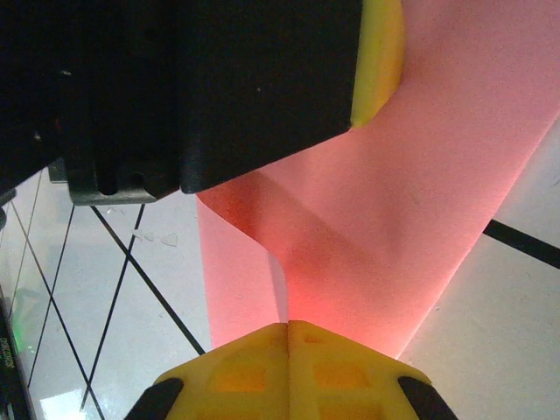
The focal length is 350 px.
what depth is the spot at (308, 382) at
2.4 in

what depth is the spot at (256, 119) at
2.5 in

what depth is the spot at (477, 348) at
3.2 in

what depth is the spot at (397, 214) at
3.8 in

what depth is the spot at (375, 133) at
4.1 in

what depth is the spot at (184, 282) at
6.4 in

